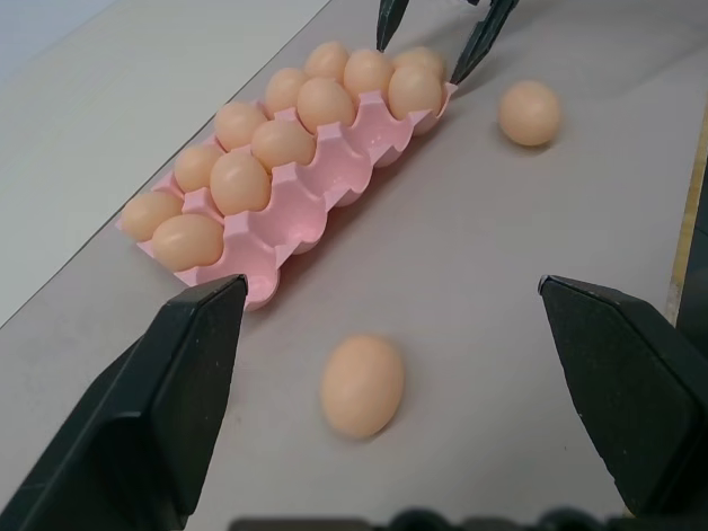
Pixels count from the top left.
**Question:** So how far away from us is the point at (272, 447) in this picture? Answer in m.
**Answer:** 0.216 metres

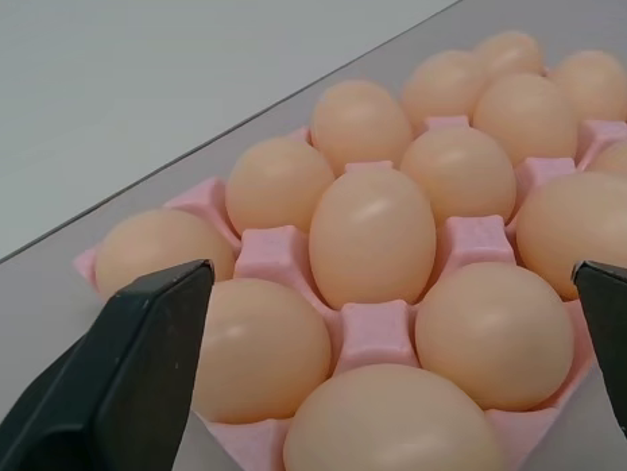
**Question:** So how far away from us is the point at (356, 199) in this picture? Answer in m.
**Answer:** 0.155 metres

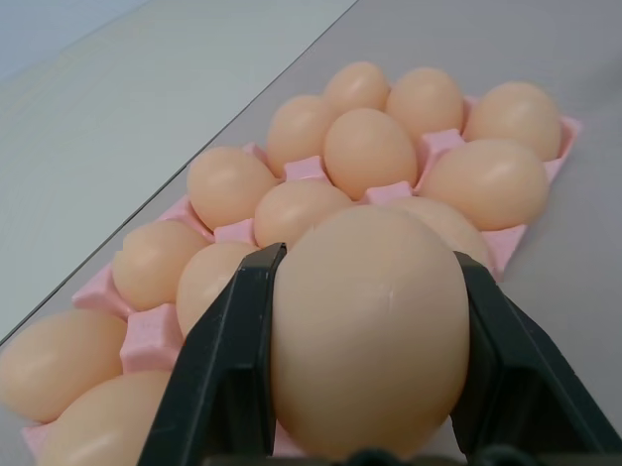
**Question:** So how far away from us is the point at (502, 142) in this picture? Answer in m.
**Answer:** 0.140 metres

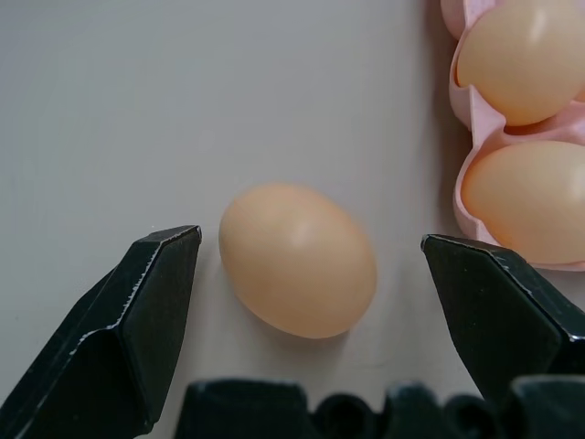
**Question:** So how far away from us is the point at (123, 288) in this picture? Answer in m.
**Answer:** 0.062 metres

